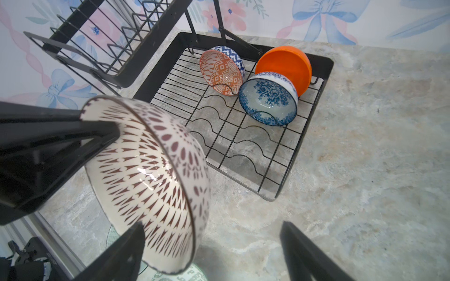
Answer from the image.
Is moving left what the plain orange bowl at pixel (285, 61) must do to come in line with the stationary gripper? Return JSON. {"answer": true}
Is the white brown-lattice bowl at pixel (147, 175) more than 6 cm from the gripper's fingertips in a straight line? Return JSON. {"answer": true}
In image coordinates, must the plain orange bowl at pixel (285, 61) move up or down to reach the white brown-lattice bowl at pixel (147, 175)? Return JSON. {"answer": "down"}
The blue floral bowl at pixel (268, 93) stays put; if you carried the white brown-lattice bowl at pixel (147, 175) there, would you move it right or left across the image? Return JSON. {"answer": "right"}
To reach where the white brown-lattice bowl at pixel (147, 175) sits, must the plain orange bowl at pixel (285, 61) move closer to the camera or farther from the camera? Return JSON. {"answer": "closer"}
